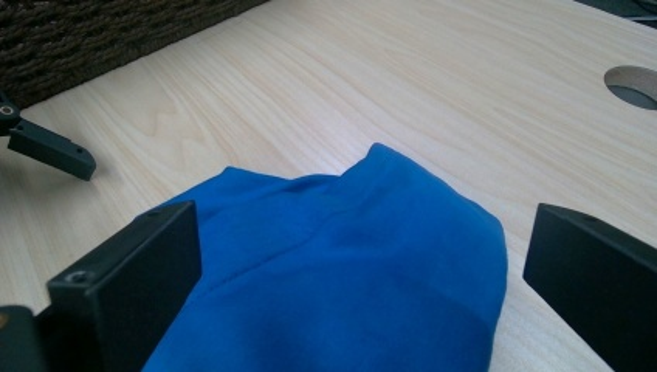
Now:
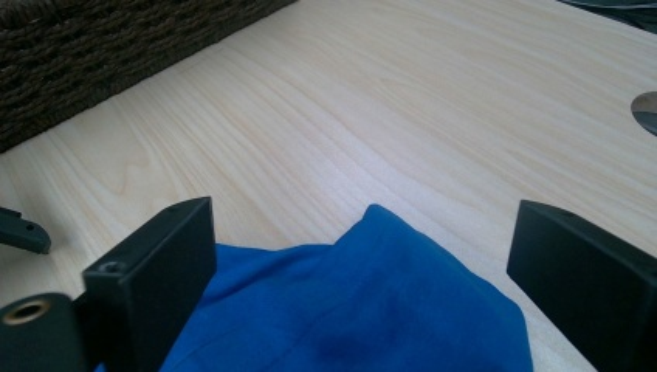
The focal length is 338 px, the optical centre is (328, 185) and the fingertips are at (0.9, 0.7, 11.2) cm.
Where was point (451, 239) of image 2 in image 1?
[444, 175]
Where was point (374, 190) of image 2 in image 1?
[377, 135]
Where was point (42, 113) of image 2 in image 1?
[81, 67]
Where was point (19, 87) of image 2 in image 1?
[64, 39]
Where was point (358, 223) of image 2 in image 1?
[362, 160]
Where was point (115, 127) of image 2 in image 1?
[145, 83]
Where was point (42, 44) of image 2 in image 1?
[87, 1]
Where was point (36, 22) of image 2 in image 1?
out of view
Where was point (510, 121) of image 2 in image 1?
[498, 86]
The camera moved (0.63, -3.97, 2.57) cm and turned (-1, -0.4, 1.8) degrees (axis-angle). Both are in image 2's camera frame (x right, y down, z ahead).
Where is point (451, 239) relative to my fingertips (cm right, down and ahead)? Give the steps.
Same point in image 1: (444, 175)
Lens distortion: small
Without the rotation = (444, 175) rotated by (1, 0.4, -1.8) degrees = (446, 165)
Shift in y = 165 − 239 = -74 px
Pixels from centre = 165 − 185 = -20 px
Depth = (focal length × move down − pixels from centre × move ahead) / shift = (338 × (-3.97) − (-20) × 2.57) / (-74) = (-1341.86 − (-51.4)) / (-74) = -1290.46 / (-74) = 17.4 cm
Right of the camera = (x − centre x) × depth / focal length = (451 − 328) × 17.4 / 338 = 6.3 cm
Down from the camera = (y − centre y) × depth / focal length = (239 − 185) × 17.4 / 338 = 2.8 cm
Offset = (right, down, depth) − fingertips = (6.3, 2.8, 17.4) − (0.9, 0.7, 11.2) = (5.4, 2.1, 6.2) cm
Between the fingers? no
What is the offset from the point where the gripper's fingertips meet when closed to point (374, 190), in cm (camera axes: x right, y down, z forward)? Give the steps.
Same point in image 1: (377, 135)
Lens distortion: small
Without the rotation = (377, 135) rotated by (1, 0.4, -1.8) degrees = (378, 127)
Shift in y = 127 − 190 = -63 px
Pixels from centre = 127 − 185 = -58 px
Depth = (focal length × move down − pixels from centre × move ahead) / shift = (338 × (-3.97) − (-58) × 2.57) / (-63) = (-1341.86 − (-149.06)) / (-63) = -1192.8 / (-63) = 18.9 cm
Right of the camera = (x − centre x) × depth / focal length = (374 − 328) × 18.9 / 338 = 2.6 cm
Down from the camera = (y − centre y) × depth / focal length = (190 − 185) × 18.9 / 338 = 0.3 cm
Offset = (right, down, depth) − fingertips = (2.6, 0.3, 18.9) − (0.9, 0.7, 11.2) = (1.7, -0.4, 7.7) cm
Between the fingers? no
